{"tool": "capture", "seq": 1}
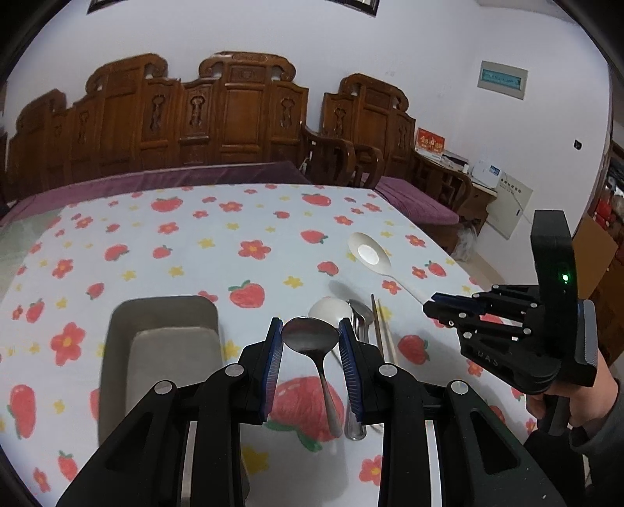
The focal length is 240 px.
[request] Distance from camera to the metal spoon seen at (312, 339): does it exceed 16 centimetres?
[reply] nope
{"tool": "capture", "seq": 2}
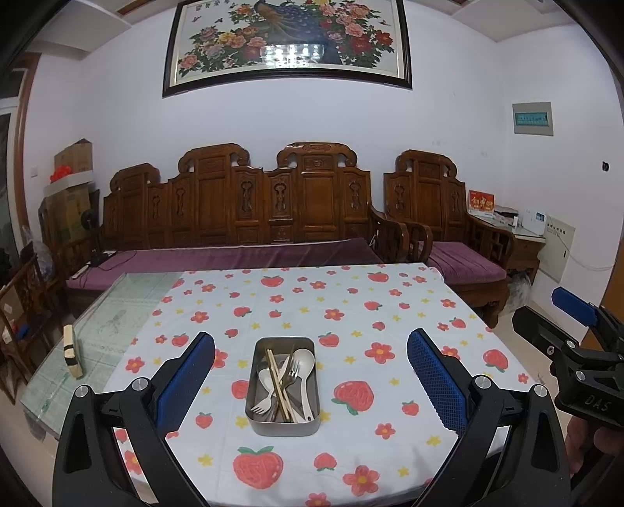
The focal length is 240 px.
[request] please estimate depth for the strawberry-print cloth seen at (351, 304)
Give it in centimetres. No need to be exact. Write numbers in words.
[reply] seventy centimetres
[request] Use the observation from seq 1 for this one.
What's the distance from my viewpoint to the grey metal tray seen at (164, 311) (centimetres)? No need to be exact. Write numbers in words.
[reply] twenty-three centimetres
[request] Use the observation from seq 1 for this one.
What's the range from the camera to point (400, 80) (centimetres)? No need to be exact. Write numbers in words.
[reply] one hundred eighteen centimetres
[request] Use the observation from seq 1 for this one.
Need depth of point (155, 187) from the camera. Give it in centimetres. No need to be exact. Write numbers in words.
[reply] eighty centimetres
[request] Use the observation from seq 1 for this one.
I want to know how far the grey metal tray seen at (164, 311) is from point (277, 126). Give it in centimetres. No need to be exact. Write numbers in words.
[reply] one hundred twenty centimetres
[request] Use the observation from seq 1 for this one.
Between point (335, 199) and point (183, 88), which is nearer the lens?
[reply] point (335, 199)
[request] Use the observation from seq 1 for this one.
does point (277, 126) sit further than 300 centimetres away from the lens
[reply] nope
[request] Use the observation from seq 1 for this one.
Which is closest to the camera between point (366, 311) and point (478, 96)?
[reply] point (366, 311)
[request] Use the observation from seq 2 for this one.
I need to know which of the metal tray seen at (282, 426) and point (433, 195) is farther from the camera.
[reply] point (433, 195)
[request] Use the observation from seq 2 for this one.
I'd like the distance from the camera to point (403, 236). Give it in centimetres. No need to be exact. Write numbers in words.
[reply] one hundred centimetres
